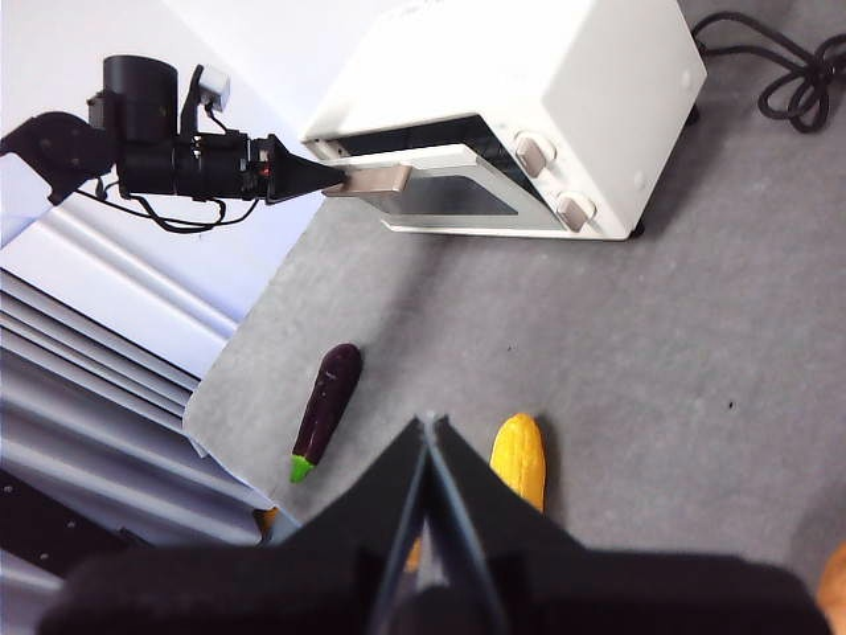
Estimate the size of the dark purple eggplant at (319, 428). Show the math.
Real span ≈ 16.5 cm
Opposite edges: (302, 480), (349, 342)
Span in pixels = √((349 − 302)² + (480 − 342)²) = 146 px
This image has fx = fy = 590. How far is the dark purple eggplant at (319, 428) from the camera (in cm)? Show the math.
Distance from the camera = focal length × real span ÷ span in pixels = 590 × 16.5 ÷ 146 = 66.7 cm
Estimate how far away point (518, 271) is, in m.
0.65
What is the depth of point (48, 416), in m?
1.42
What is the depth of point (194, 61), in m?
1.39
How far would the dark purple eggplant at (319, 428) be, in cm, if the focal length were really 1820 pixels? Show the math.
Distance from the camera = focal length × real span ÷ span in pixels = 1820 × 16.5 ÷ 146 = 205.7 cm
